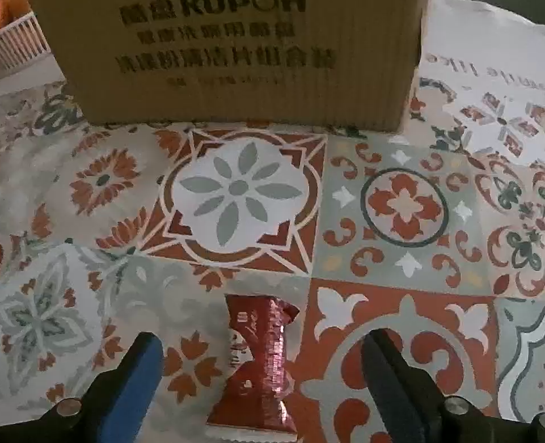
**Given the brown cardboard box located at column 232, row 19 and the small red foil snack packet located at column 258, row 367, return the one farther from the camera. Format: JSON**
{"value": "brown cardboard box"}

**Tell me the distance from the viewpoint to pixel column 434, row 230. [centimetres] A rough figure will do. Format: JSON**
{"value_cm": 17}

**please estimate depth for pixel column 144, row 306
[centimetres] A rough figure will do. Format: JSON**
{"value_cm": 16}

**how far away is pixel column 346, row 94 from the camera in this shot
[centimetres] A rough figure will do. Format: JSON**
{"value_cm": 19}

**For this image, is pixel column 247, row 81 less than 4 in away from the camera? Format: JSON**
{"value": false}

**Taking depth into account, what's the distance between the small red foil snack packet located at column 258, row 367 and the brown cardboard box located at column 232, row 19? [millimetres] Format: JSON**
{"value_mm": 165}

